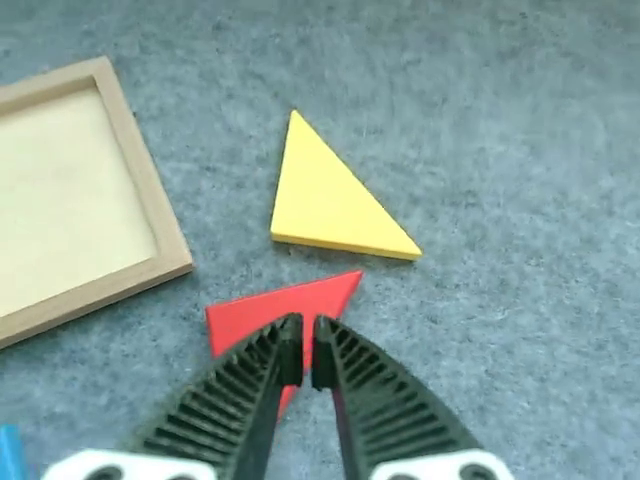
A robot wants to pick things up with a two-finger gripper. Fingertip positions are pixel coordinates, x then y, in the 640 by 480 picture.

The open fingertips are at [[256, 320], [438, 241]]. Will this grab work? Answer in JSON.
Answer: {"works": false, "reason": "slips"}

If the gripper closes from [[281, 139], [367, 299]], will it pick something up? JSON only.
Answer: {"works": false, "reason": "slips"}

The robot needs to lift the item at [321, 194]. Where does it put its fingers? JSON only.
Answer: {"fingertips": [[251, 253], [372, 171]]}

